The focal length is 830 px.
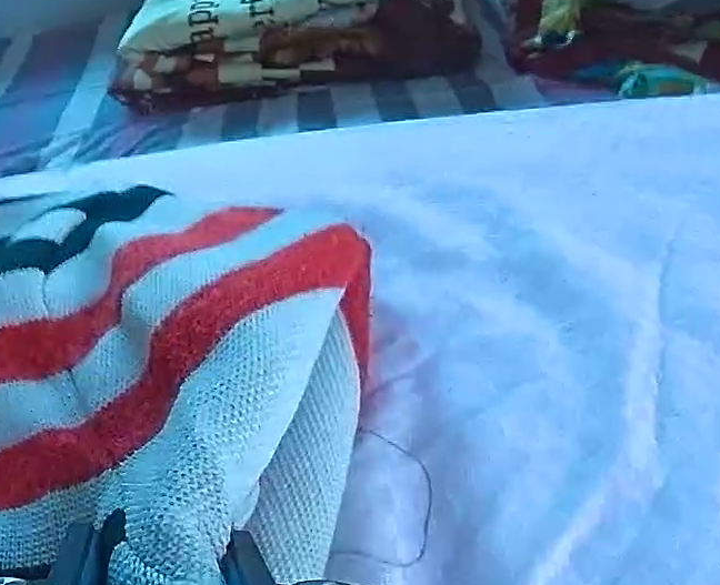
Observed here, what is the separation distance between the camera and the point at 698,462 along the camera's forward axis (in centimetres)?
19.8

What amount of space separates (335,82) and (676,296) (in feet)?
2.973

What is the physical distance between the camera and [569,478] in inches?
7.78

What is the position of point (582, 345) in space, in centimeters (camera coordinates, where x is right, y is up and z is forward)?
(6.6, -1.5, 23.6)

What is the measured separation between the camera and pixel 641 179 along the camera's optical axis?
31.3 centimetres

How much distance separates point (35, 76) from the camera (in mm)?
1352

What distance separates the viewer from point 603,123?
35.7 centimetres

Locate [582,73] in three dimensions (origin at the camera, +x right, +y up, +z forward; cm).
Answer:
(30.5, 28.8, 105.1)

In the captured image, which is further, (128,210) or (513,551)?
(128,210)

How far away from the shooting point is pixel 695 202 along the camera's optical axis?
297mm

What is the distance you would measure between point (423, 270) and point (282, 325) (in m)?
0.113

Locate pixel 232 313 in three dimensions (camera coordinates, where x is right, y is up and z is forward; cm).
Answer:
(-2.6, -0.4, 16.7)

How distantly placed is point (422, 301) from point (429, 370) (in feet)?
0.102

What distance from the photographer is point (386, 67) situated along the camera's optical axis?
42.87 inches

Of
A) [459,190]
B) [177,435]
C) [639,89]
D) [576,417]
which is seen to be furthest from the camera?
[639,89]

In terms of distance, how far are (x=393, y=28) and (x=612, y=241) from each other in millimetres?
850

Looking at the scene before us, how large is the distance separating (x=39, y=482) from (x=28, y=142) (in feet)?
3.512

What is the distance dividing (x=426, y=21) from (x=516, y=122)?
0.757 m

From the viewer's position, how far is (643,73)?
3.287ft

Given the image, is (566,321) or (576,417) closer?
(576,417)

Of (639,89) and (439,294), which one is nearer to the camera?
(439,294)

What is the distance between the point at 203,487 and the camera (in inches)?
5.12

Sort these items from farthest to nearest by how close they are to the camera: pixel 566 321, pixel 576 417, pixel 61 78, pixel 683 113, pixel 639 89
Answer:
pixel 61 78 → pixel 639 89 → pixel 683 113 → pixel 566 321 → pixel 576 417
